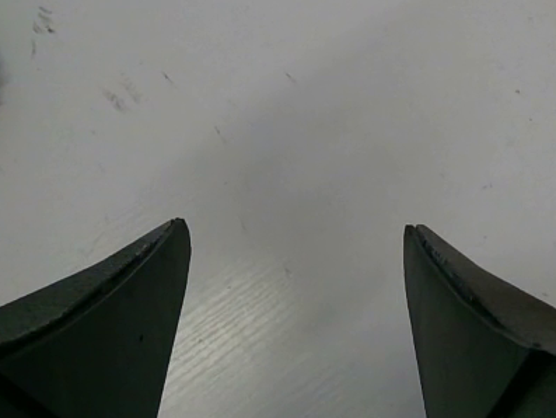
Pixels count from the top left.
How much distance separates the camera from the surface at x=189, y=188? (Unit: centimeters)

36.5

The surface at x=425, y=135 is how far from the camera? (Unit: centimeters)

36.9

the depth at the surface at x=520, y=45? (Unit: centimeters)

38.5

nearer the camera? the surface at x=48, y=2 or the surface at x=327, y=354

surface at x=327, y=354

